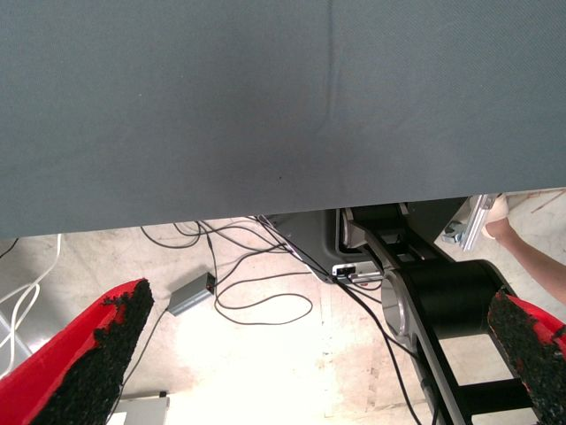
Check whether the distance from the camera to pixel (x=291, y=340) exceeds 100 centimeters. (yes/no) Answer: yes
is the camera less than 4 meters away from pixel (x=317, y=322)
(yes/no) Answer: yes
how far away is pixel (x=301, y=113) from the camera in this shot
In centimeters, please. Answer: The depth is 22.6 centimeters.
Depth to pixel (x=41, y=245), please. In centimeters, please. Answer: It's 128.7 centimeters away.
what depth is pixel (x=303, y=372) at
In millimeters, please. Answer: Pixel (x=303, y=372) sits about 1811 millimeters away.
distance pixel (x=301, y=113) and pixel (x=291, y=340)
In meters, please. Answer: I'd say 1.578 meters.
